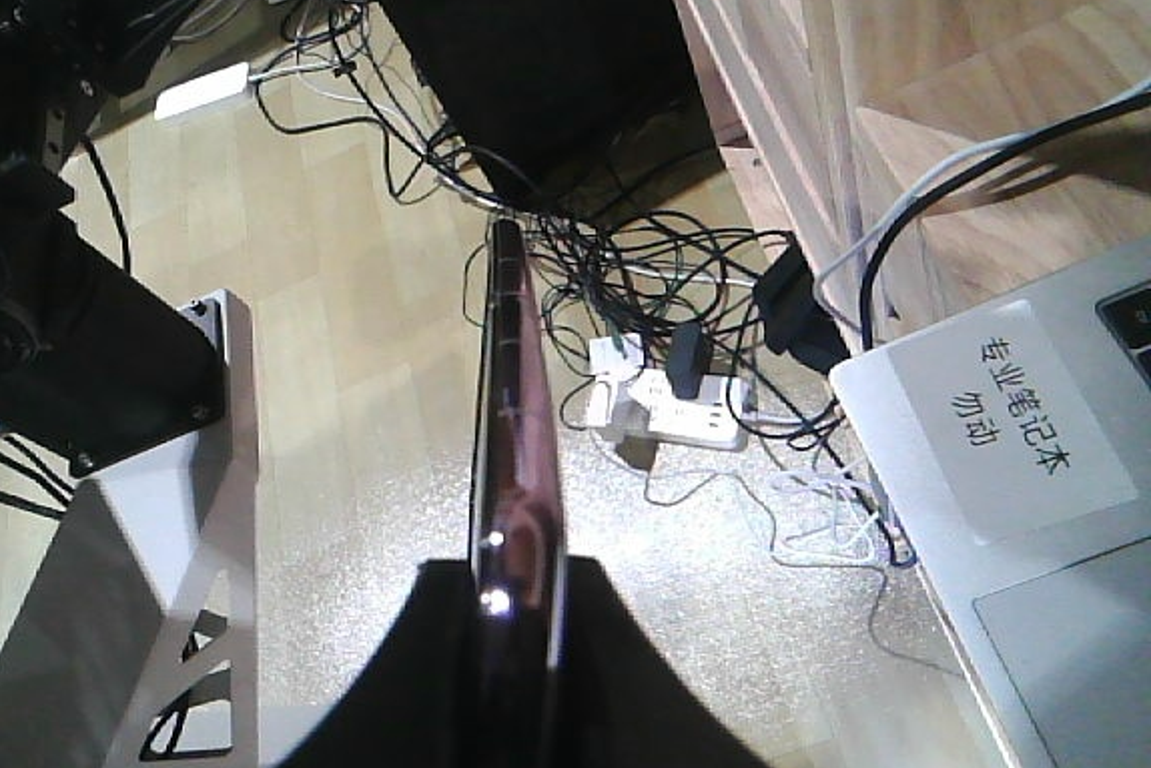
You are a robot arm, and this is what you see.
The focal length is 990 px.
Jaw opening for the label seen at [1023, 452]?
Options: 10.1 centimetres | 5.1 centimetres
5.1 centimetres
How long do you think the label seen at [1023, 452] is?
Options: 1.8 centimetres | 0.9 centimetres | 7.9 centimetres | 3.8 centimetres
7.9 centimetres
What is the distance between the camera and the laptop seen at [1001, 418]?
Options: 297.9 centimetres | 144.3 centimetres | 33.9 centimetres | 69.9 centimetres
33.9 centimetres
